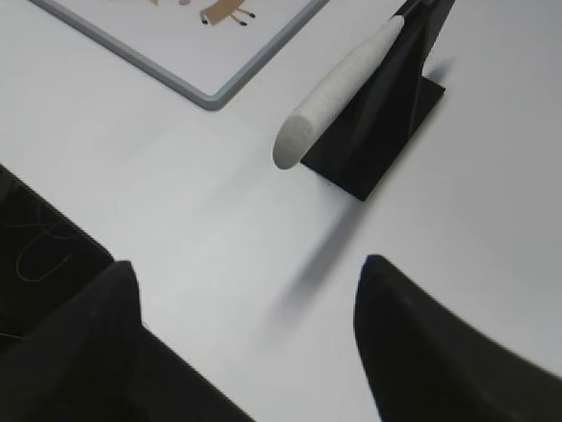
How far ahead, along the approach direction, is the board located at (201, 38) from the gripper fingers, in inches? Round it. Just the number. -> 15
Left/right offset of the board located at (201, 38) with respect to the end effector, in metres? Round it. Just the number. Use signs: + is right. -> -0.04
